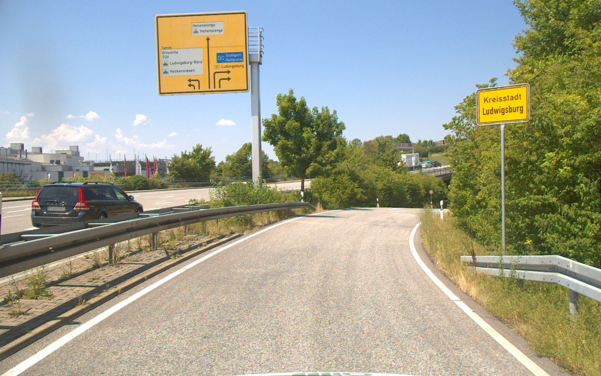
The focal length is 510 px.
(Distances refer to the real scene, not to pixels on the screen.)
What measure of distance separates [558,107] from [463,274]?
10.8ft

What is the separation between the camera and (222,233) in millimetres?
14316

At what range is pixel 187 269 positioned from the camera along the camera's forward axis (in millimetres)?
8968

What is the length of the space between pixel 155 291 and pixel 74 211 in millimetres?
7732

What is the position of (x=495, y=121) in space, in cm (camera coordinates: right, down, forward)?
(358, -114, 953)

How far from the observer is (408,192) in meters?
63.1

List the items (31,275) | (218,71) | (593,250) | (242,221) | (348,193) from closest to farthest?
(31,275) → (593,250) → (242,221) → (218,71) → (348,193)

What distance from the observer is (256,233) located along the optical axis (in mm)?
15686

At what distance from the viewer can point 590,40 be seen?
764 cm

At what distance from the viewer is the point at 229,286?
769 centimetres

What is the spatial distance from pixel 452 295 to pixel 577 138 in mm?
3574

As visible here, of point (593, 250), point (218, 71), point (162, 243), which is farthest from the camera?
point (218, 71)

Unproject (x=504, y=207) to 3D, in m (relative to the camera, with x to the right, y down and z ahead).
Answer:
(4.21, 0.45, 10.69)

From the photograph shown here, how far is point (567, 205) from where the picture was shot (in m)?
8.75

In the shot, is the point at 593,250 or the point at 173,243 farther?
the point at 173,243

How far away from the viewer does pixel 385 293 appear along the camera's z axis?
291 inches

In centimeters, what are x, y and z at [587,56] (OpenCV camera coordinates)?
(446, -193, 799)

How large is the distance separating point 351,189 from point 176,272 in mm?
34494

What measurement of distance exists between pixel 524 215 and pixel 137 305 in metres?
7.26

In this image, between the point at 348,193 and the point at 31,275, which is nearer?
the point at 31,275

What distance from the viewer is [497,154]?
12.4 metres

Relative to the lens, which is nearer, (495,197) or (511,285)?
(511,285)

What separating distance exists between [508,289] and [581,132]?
3.48 metres
